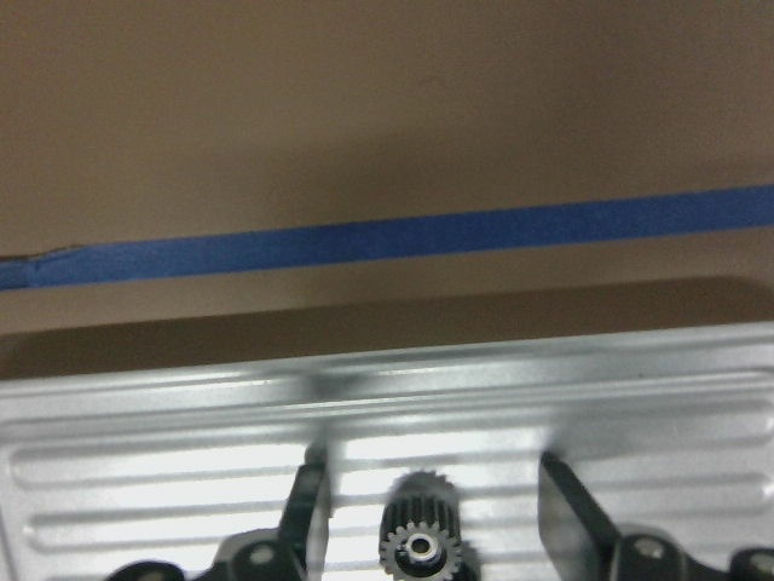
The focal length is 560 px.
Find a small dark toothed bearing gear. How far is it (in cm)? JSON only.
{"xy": [420, 544], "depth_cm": 14.6}
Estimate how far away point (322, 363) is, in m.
0.146
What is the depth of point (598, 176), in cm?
13.8
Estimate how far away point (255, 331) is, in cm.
15.0
